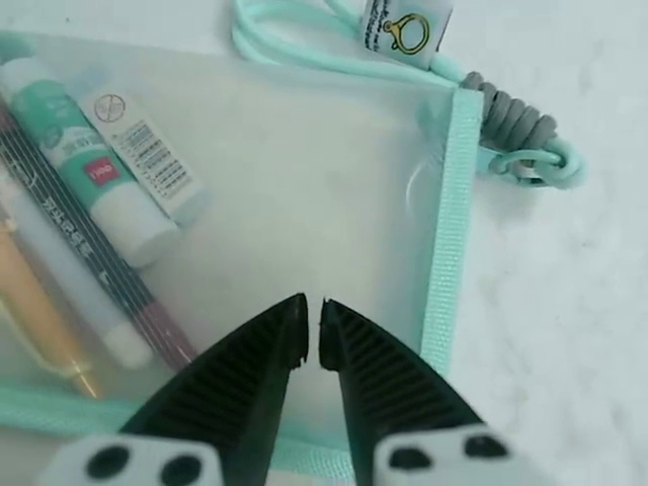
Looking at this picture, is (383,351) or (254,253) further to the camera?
(254,253)

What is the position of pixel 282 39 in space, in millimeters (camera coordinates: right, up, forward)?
(-19, 77, 172)

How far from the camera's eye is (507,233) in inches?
6.25

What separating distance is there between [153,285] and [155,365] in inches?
1.05

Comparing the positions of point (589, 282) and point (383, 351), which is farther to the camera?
point (589, 282)

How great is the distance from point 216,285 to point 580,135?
140 millimetres

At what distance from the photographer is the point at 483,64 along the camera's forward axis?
0.17m

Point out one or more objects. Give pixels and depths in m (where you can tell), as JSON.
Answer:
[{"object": "green-and-white glue stick", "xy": [82, 152], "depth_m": 0.150}, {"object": "dark pen", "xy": [105, 266], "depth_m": 0.148}, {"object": "small white tube", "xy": [143, 152], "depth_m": 0.155}, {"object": "grey coiled cord", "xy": [511, 115]}, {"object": "mint strap", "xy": [305, 52], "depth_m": 0.171}, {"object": "white tag", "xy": [405, 24], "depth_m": 0.158}]

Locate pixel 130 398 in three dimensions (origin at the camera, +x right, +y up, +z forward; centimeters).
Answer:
(-6.6, -5.0, 14.8)

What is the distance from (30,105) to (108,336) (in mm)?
82

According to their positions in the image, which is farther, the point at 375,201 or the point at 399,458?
the point at 375,201

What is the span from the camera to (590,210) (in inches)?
6.29

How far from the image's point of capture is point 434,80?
6.61 inches

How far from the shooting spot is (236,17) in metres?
0.17

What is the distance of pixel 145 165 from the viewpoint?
0.506 ft

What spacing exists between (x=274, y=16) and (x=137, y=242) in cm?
9.9

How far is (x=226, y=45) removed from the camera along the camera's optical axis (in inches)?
6.81

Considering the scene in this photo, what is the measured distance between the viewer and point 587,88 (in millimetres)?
168
